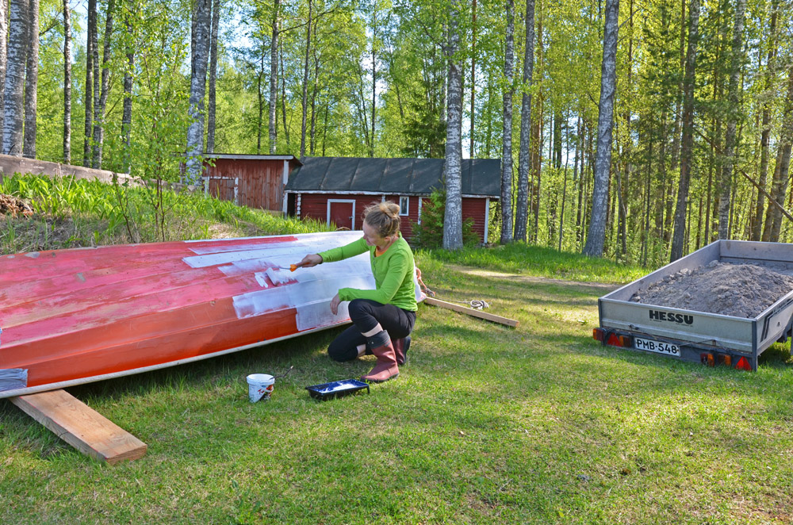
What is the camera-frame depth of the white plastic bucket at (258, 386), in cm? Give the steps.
Edge pixels: (255, 373), (255, 402)
Physical span across the line of sight: about 20.7 cm
Span in pixels = 402 - 373 = 29 px
Focal length: about 530 px
Depth = focal length * physical span / span in pixels = 530 * 20.7 / 29 = 378.3 cm
